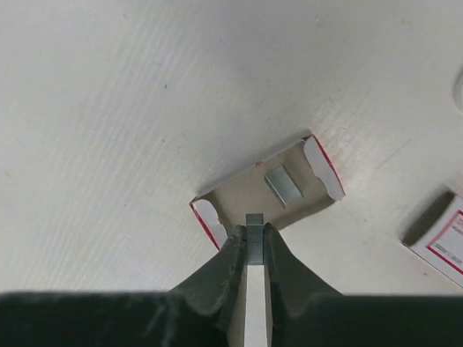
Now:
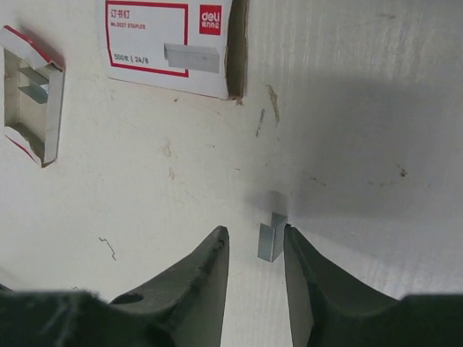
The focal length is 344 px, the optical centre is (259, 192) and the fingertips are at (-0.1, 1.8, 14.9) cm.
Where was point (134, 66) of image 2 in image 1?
[445, 258]
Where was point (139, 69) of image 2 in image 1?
[447, 262]
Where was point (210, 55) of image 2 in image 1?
out of view
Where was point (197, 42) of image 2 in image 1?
out of view
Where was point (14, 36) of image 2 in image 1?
[320, 151]
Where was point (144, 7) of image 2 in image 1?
out of view
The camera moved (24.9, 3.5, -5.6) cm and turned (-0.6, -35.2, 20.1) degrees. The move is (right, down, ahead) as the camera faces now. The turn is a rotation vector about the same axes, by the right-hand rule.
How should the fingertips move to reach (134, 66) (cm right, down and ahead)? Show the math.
Same point in image 1: (445, 258)
Lens distortion: small
Corrected for the turn = (445, 258) rotated by (0.6, 35.2, -20.1) degrees = (979, 119)
Shift in x = 979 - 134 = 845 px
Pixels from centre = 979 - 259 = 720 px
Depth = (focal length × move right - pixels from centre × move ahead) / shift = (344 × 24.9 - 720 × (-5.6)) / 845 = (8565.6 - (-4032)) / 845 = 12597.6 / 845 = 14.9 cm
Right of the camera = (x - centre x) × depth / focal length = (134 - 259) × 14.9 / 344 = -5.4 cm
Down from the camera = (y - centre y) × depth / focal length = (66 - 192) × 14.9 / 344 = -5.5 cm
From the fingertips = (right, down, depth) - fingertips = (-5.4, -5.5, 14.9) - (-0.1, 1.8, 14.9) = (-5.3, -7.3, 0.0) cm
Would closing now pinch that exact spot? no
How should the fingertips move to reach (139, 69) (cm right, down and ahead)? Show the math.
Same point in image 1: (447, 262)
Lens distortion: small
Corrected for the turn = (447, 262) rotated by (0.6, 35.2, -20.1) degrees = (991, 125)
Shift in x = 991 - 139 = 852 px
Pixels from centre = 991 - 259 = 732 px
Depth = (focal length × move right - pixels from centre × move ahead) / shift = (344 × 24.9 - 732 × (-5.6)) / 852 = (8565.6 - (-4099.2)) / 852 = 12664.8 / 852 = 14.9 cm
Right of the camera = (x - centre x) × depth / focal length = (139 - 259) × 14.9 / 344 = -5.2 cm
Down from the camera = (y - centre y) × depth / focal length = (69 - 192) × 14.9 / 344 = -5.3 cm
From the fingertips = (right, down, depth) - fingertips = (-5.2, -5.3, 14.9) - (-0.1, 1.8, 14.9) = (-5.1, -7.1, 0.0) cm
Would closing now pinch that exact spot? no
